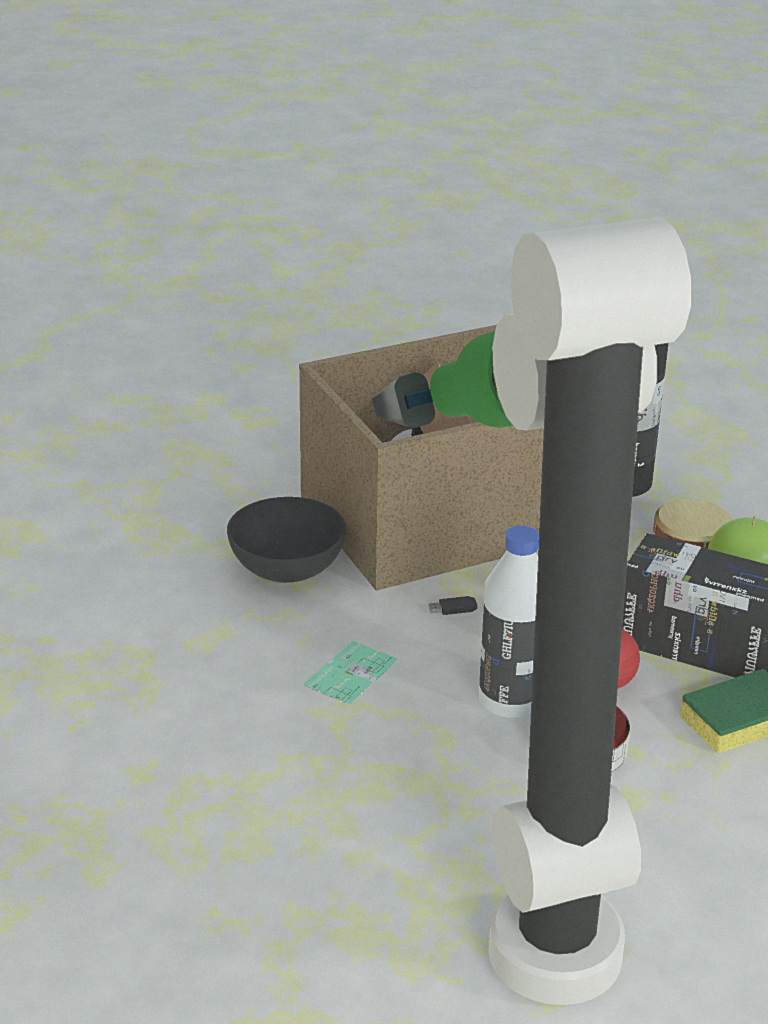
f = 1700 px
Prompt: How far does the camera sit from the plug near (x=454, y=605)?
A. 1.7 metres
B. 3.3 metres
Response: A. 1.7 metres

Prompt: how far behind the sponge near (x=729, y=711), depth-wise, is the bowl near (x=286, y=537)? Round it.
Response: 0.3 metres

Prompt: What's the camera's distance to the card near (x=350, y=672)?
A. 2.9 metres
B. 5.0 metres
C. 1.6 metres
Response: C. 1.6 metres

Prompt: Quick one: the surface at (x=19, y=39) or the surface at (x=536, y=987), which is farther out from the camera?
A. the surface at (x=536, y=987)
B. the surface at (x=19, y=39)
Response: B. the surface at (x=19, y=39)

